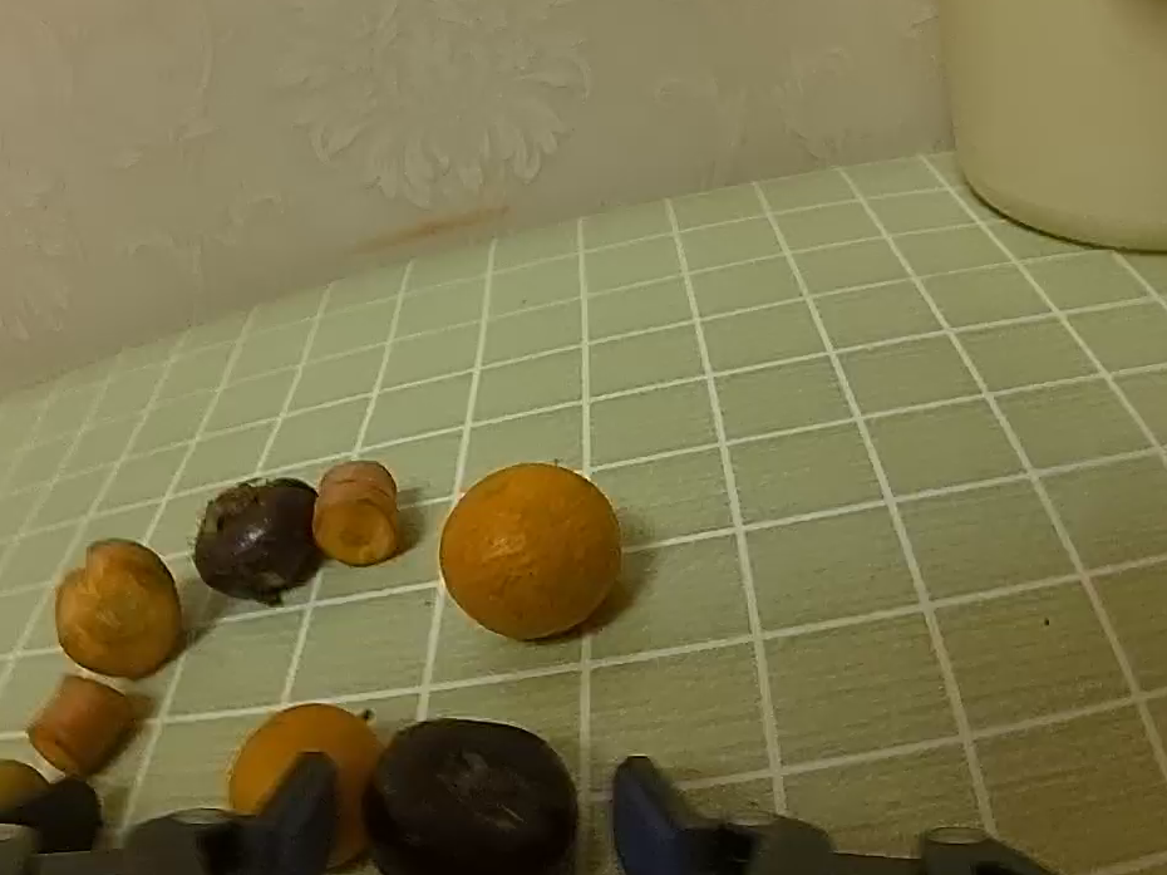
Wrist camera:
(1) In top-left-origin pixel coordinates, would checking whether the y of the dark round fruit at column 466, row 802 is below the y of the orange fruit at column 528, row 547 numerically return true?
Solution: No.
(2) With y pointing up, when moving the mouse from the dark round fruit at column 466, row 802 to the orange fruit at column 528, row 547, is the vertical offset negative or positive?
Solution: Positive.
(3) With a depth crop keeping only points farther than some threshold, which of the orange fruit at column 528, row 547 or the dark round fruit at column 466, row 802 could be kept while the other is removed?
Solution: The orange fruit.
